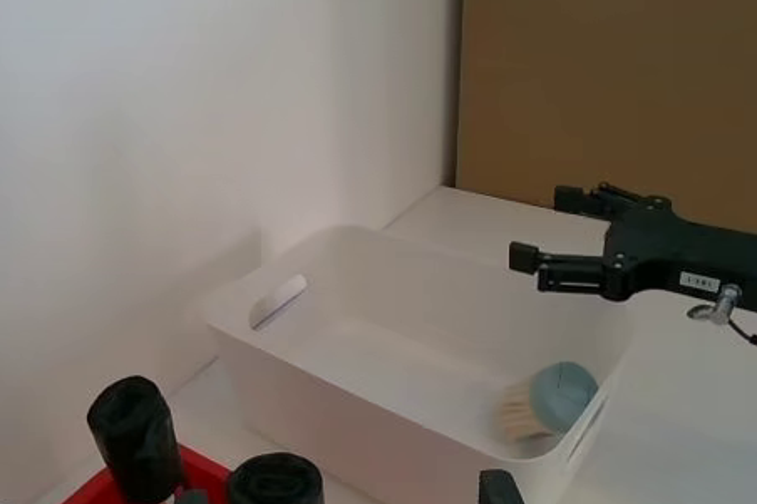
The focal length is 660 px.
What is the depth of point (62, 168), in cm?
47.6
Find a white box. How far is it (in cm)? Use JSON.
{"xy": [372, 345], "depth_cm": 66.2}
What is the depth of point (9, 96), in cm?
43.1
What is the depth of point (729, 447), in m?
0.529
